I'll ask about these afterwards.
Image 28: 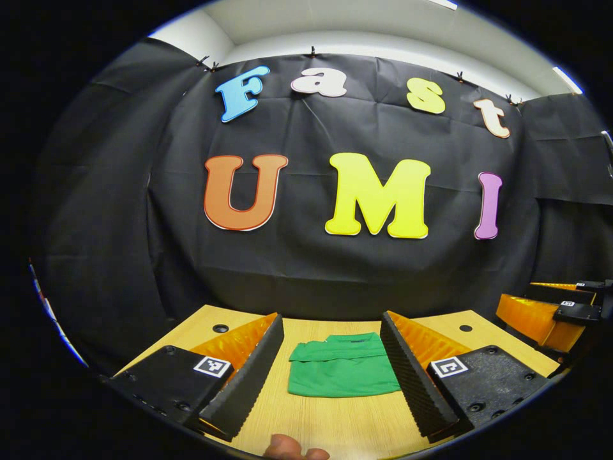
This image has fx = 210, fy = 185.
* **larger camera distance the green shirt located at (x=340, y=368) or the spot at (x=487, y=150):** the spot at (x=487, y=150)
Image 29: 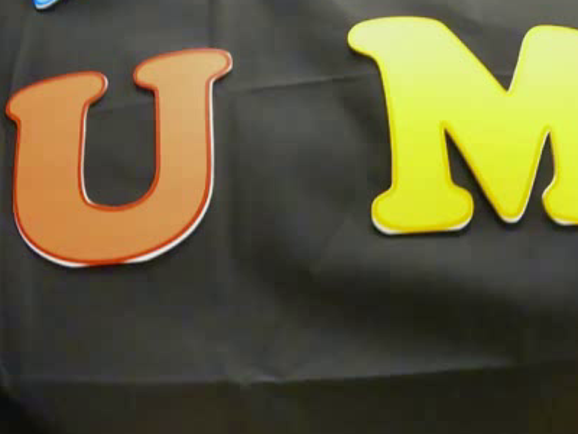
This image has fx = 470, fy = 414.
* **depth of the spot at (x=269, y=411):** 44.9 cm
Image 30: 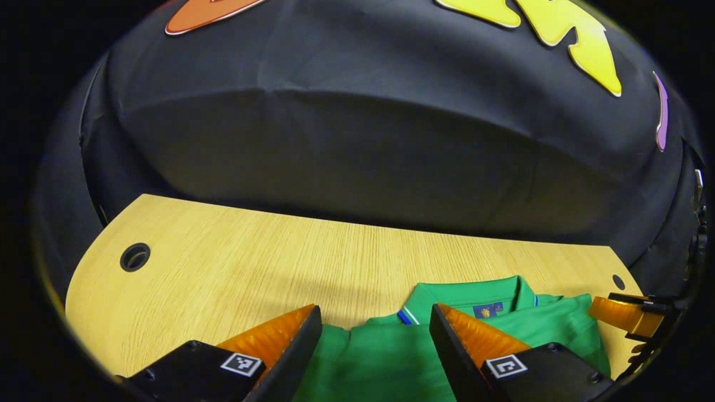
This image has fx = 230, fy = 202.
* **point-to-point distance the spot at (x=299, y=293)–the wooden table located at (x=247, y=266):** 6.7 cm
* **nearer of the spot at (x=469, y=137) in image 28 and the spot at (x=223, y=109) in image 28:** the spot at (x=469, y=137) in image 28
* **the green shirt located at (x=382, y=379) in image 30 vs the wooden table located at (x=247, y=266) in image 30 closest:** the green shirt
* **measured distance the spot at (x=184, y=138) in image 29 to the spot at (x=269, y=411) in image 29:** 35.6 cm
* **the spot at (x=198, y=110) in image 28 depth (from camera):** 68.8 cm
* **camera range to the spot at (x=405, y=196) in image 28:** 58.2 cm
